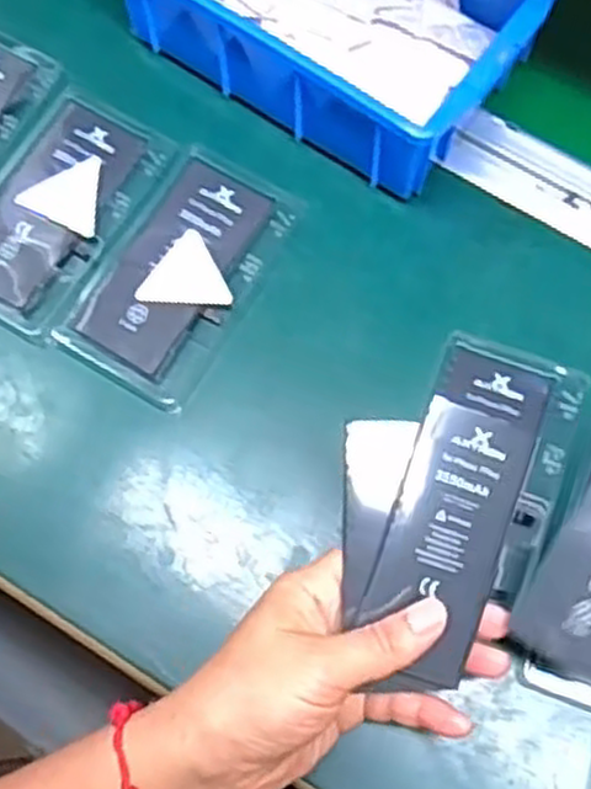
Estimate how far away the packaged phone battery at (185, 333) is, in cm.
46.3
